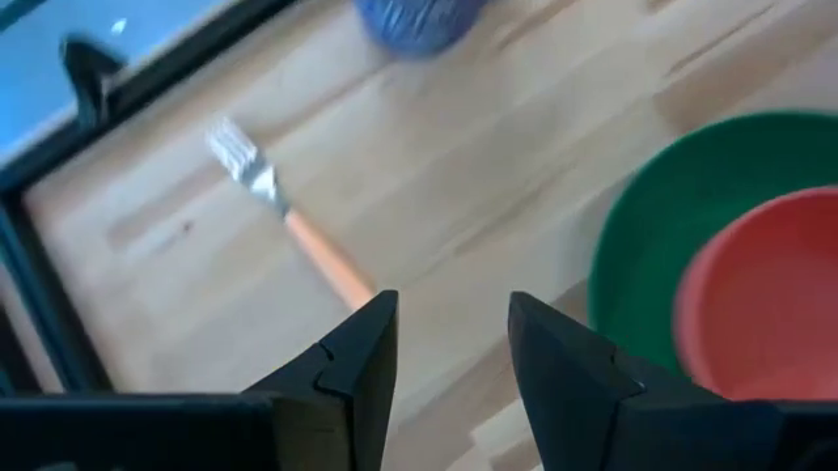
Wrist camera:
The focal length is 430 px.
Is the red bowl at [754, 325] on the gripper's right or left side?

Right for the red bowl at [754, 325].

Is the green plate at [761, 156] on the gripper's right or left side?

Right for the green plate at [761, 156].

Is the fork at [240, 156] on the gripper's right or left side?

Left for the fork at [240, 156].

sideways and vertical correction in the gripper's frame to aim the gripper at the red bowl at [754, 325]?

Shift 20.5 cm right and 9.0 cm down.

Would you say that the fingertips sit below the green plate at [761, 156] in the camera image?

Yes.

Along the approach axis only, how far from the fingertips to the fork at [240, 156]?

25.6 cm from the fingertips.

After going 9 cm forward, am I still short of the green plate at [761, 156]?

yes

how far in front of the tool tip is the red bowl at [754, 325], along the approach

Roughly 14.1 cm.

